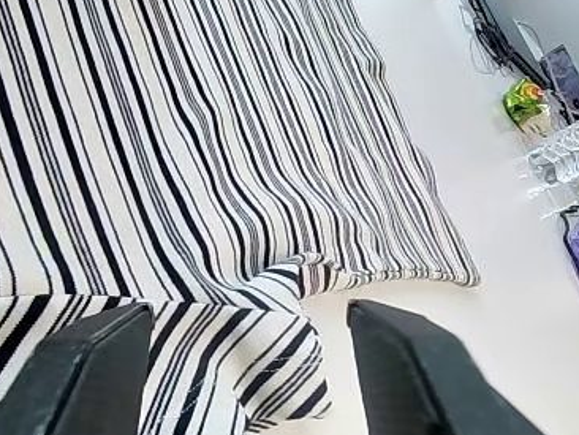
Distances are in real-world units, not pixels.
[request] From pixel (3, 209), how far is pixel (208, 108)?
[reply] 0.108 metres
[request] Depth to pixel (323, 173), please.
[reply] 0.272 metres
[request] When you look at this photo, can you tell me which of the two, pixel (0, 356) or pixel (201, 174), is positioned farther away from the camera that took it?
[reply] pixel (201, 174)
